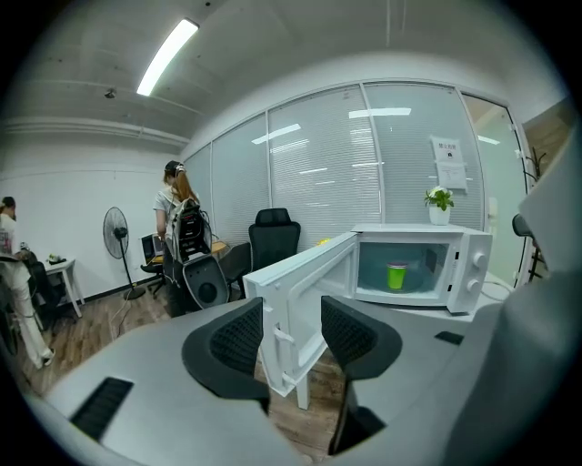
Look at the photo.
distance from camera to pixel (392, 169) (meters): 1.0
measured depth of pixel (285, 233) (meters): 1.4
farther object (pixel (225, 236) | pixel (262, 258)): pixel (225, 236)
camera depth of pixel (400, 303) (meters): 0.4
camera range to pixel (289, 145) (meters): 1.3
